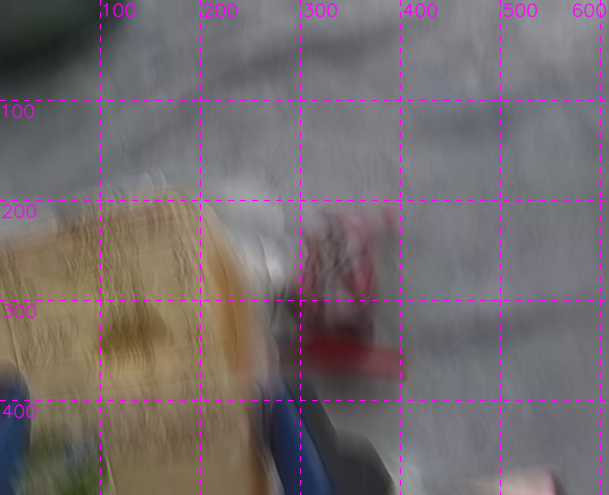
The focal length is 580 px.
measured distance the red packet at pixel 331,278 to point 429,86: 12.6 centimetres
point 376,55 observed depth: 29.2 centimetres
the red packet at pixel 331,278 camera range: 20.1 centimetres
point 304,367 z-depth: 21.9 centimetres
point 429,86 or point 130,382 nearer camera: Point 130,382
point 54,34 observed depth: 35.1 centimetres
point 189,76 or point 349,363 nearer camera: Point 349,363
